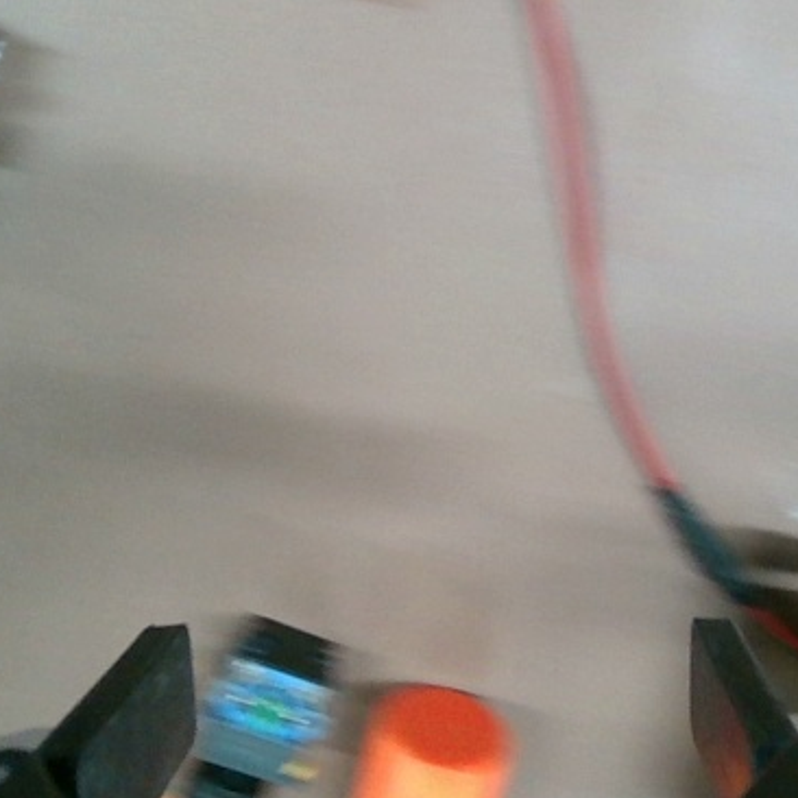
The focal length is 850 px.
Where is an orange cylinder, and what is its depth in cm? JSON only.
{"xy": [437, 753], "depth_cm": 28.0}
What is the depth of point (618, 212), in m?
0.287
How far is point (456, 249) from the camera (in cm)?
28.2
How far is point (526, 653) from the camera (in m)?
0.315
